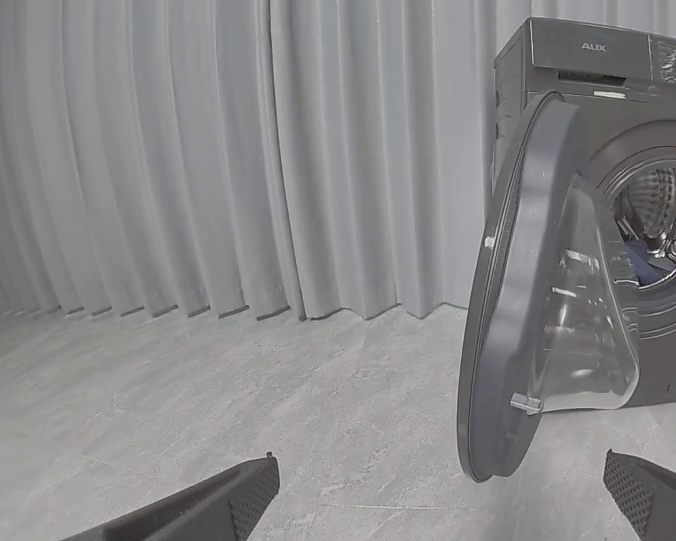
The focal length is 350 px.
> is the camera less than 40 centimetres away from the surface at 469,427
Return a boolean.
True
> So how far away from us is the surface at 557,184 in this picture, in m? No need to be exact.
0.22
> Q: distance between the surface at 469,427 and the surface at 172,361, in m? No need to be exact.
1.22
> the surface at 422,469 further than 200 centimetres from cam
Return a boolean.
False
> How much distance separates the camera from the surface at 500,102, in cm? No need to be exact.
73
